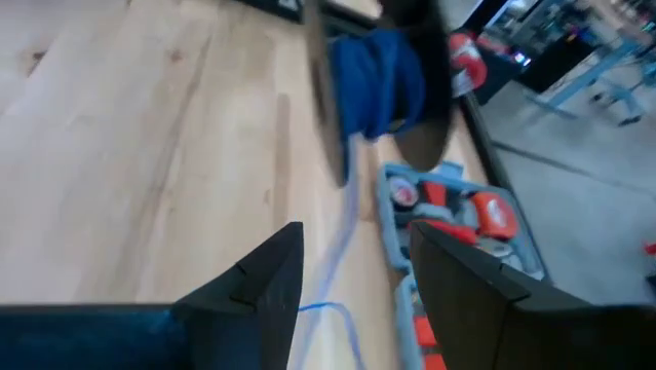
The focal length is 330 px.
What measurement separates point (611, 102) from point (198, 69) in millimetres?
4888

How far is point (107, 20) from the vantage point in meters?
0.356

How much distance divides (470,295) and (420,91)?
6.8cm

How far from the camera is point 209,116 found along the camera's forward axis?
13.51 inches

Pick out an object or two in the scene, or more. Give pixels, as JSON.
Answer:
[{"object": "cord", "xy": [338, 256]}]

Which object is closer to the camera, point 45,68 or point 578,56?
point 45,68

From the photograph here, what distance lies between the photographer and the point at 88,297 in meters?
0.219

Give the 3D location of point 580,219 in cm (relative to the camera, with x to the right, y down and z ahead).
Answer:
(168.2, 22.9, 217.9)

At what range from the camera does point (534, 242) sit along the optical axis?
16.60 inches

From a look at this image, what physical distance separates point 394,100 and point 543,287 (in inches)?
2.76

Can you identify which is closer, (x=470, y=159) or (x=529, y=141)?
(x=470, y=159)

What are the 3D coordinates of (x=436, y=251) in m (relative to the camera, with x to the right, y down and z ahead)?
(0.028, 0.017, 0.085)

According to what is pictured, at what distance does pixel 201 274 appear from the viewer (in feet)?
0.838

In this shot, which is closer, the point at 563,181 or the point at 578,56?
the point at 563,181

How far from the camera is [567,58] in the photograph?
9.490 ft

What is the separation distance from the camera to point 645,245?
2.342 m

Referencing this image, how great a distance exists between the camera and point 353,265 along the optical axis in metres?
0.315

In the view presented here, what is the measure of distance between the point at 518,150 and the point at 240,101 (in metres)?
2.512
